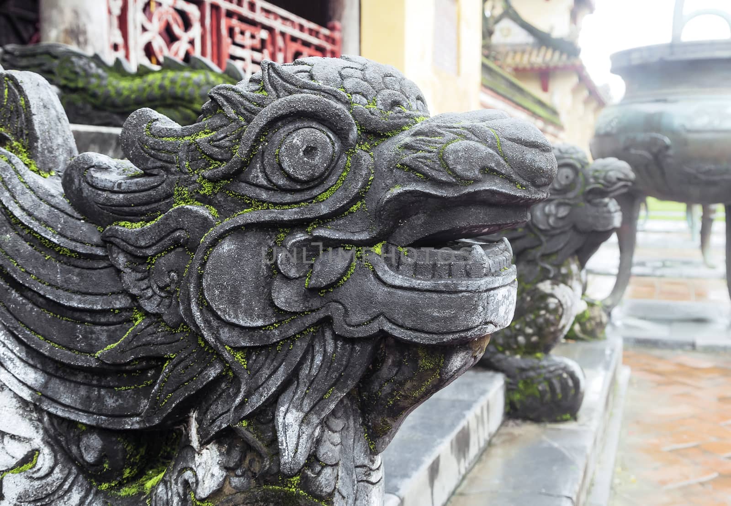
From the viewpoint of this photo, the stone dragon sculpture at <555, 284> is 7.8 feet away.
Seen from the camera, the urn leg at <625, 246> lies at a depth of 13.8 feet.
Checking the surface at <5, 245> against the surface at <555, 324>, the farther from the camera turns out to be the surface at <555, 324>.
